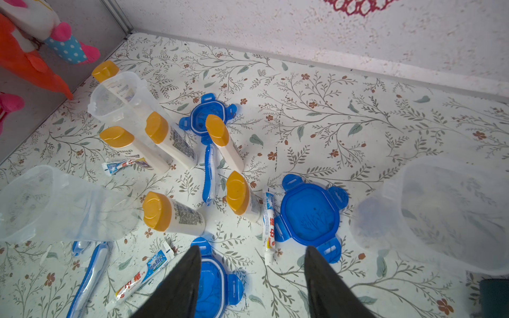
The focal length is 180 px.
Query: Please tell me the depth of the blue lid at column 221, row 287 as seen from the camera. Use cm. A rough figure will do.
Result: about 25 cm
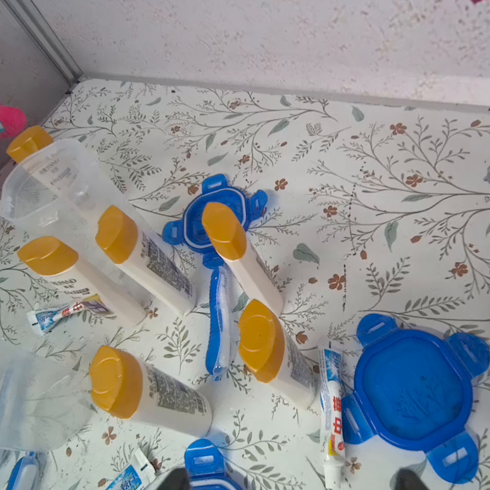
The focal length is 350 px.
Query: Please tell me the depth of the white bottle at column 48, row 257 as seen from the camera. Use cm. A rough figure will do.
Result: about 27 cm
